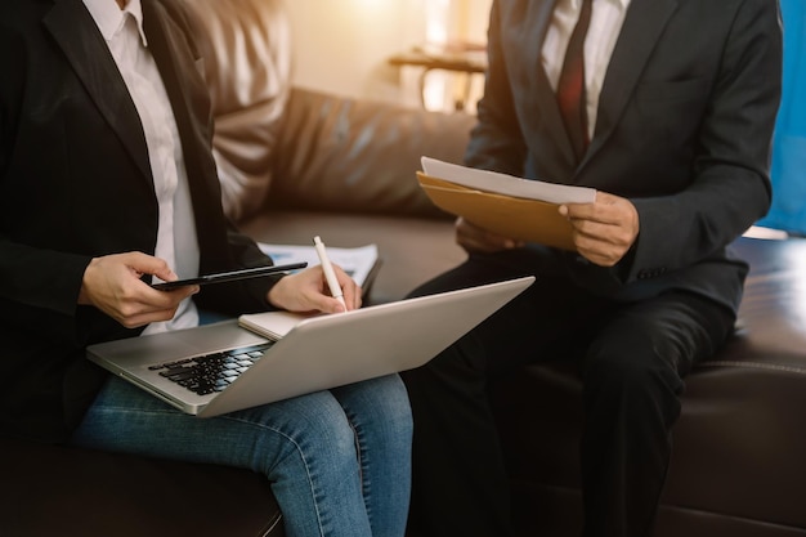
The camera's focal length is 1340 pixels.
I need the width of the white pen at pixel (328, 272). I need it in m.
0.01 metres
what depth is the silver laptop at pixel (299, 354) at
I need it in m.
1.27 metres
